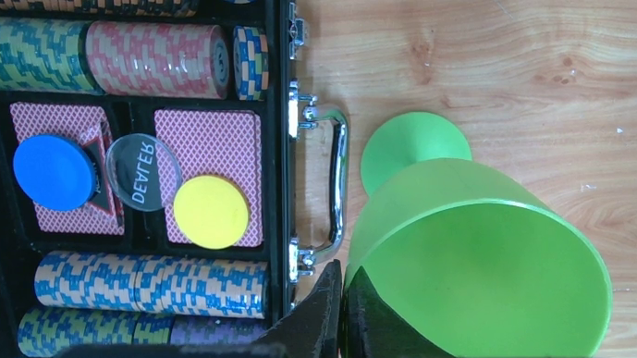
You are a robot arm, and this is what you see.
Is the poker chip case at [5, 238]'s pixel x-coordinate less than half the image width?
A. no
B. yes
B. yes
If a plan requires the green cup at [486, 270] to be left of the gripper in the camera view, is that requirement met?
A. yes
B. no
B. no
